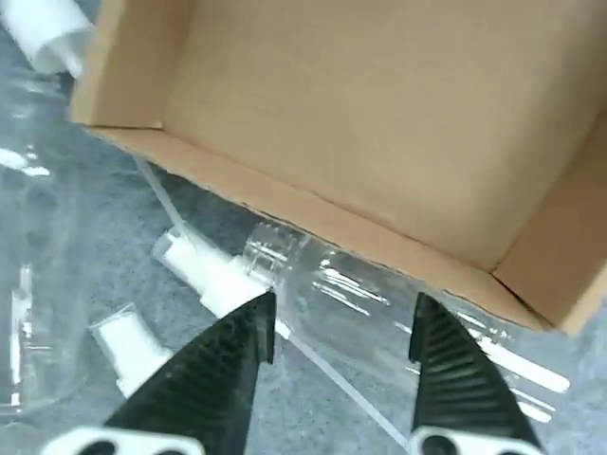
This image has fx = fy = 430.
Question: Depth of the cardboard box seen at (285, 199) from the viewer?
Answer: About 139 mm.

Question: Compute the depth of pixel (72, 82) in camera coordinates.
Answer: About 153 mm.

Question: What distance is the bottle seen at (379, 295) from the camera at?
Answer: About 167 mm.

Question: Between pixel (262, 379) and pixel (187, 258), which is at greater depth?
Answer: Pixel (262, 379).

Question: Pixel (156, 424): more than 200 mm from the lens or not?
Answer: No.

